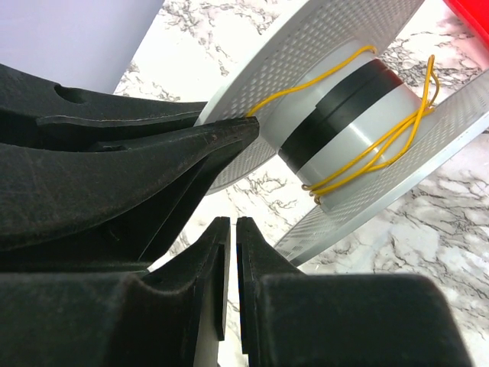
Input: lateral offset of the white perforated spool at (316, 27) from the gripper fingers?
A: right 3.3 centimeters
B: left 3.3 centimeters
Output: A: right 3.3 centimeters
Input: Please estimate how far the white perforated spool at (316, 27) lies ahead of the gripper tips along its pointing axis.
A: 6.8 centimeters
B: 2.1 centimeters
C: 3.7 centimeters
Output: C: 3.7 centimeters
